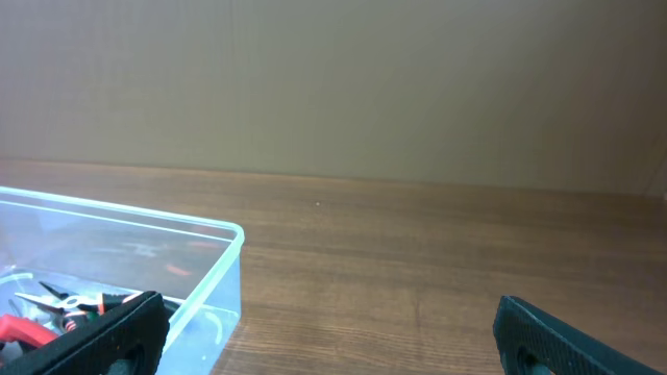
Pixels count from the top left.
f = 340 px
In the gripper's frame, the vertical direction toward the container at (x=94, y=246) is down.
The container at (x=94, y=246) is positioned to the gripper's left.
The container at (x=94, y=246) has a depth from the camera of 35.1cm.
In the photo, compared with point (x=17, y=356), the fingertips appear higher.
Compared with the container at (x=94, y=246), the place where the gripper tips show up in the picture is lower.
